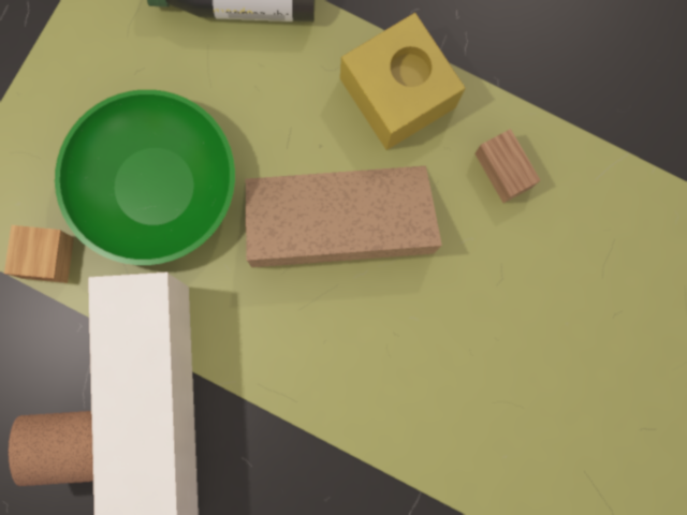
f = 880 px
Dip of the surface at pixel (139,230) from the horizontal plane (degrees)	32°
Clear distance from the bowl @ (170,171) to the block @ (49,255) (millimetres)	6 millimeters
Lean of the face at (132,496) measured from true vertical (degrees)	90°
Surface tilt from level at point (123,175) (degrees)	0°
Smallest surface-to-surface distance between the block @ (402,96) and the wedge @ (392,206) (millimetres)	13 millimeters
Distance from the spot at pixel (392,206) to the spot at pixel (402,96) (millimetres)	75 millimeters
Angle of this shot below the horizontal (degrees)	82°
